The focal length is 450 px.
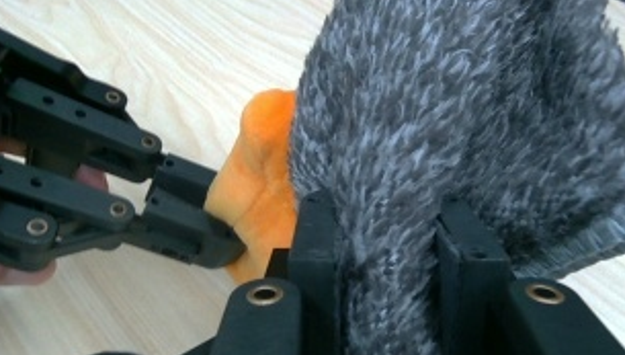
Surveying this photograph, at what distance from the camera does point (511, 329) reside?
2.51 inches

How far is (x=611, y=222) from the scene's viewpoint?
0.317 ft

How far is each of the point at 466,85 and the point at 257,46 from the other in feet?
0.95

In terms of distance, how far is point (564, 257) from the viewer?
105 mm

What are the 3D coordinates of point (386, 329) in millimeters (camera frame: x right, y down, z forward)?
(13, 27, 78)

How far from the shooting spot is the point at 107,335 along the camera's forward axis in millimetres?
224

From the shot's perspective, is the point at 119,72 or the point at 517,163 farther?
the point at 119,72

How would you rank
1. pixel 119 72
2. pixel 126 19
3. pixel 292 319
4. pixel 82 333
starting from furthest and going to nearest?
pixel 126 19
pixel 119 72
pixel 82 333
pixel 292 319

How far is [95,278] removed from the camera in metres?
0.24

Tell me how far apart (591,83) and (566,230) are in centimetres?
3.4

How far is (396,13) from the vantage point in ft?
0.28

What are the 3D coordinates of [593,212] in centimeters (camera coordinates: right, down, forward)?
(6.4, 0.8, 9.7)

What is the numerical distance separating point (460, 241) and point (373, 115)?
0.03 meters

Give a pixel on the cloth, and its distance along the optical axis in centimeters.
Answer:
(388, 288), 8.0 centimeters

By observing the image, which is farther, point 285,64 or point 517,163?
point 285,64

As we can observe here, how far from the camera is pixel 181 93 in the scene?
0.32m

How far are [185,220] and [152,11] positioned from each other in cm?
27.1

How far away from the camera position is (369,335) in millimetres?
79

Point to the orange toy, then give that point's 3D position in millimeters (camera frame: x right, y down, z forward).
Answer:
(259, 183), at (-18, 2, 157)
